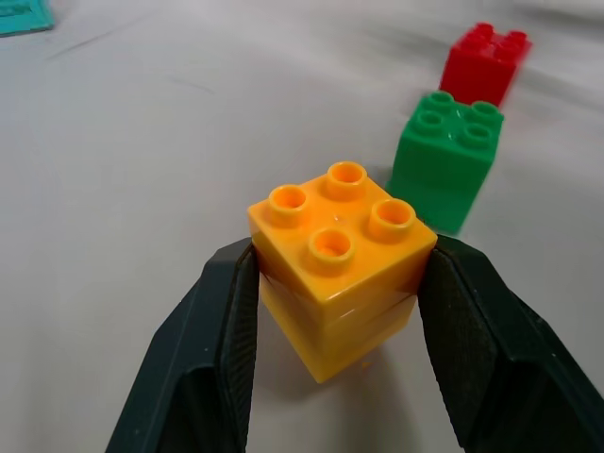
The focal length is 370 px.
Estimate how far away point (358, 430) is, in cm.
9.3
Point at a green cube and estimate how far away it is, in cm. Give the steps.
Position in the image: (449, 139)
Endpoints: (402, 136), (485, 178)
Size in the image = √((485 - 402)² + (178 - 136)²) = 93 px
Real size ≈ 3.1 cm
Depth = focal length · real size / size in the image = 370 · 3.1 / 93 = 12.3 cm
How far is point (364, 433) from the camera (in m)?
0.093
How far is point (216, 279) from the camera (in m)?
0.078
